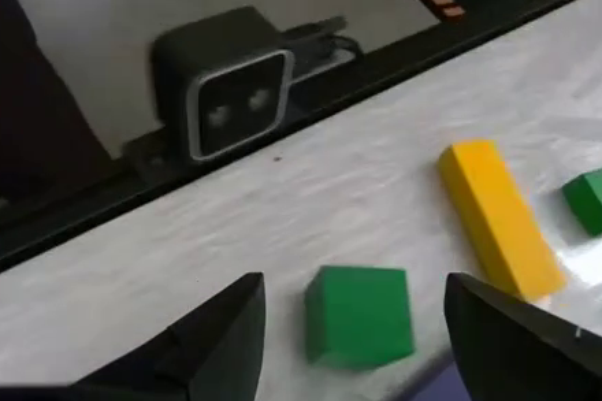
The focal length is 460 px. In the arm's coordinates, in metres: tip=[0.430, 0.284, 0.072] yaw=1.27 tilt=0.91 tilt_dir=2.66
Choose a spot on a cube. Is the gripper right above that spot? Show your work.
Cube: pixel (359, 315)
Spot straight below the gripper: (304, 355)
Gap right in the picture ~ 0.014 m
Gap up in the picture ~ 0.009 m
Picture right, in the arm's axes = (cos(yaw), sin(yaw)) = (cos(1.27), sin(1.27)) = (0.296, 0.955)
Picture up, in the arm's axes = (-sin(yaw), cos(yaw)) = (-0.955, 0.296)
Move = gap right * picture right + gap up * picture up = 0.014 * (0.296, 0.955) + 0.009 * (-0.955, 0.296) = (-0.004, 0.016) m
Goal = tip + move = (0.430, 0.284) + (-0.004, 0.016) = (0.426, 0.300) m
Distance to move = sqrt((-0.004)**2 + 0.016**2) = 0.016 m
Lined up (within 0.02 m)? 0.016 < 0.02, so yes
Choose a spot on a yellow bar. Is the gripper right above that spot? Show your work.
Yellow bar: pixel (500, 222)
Spot straight below the gripper: (304, 355)
Gap right in the picture ~ 0.083 m
Gap up in the picture ~ 0.058 m
Picture right, in the arm's axes = (cos(yaw), sin(yaw)) = (cos(1.27), sin(1.27)) = (0.296, 0.955)
Picture up, in the arm's axes = (-sin(yaw), cos(yaw)) = (-0.955, 0.296)
Move = gap right * picture right + gap up * picture up = 0.083 * (0.296, 0.955) + 0.058 * (-0.955, 0.296) = (-0.031, 0.096) m
Goal = tip + move = (0.430, 0.284) + (-0.031, 0.096) = (0.399, 0.380) m
Distance to move = sqrt((-0.031)**2 + 0.096**2) = 0.101 m
Lined up (within 0.02 m)? 0.101 >= 0.02, so no
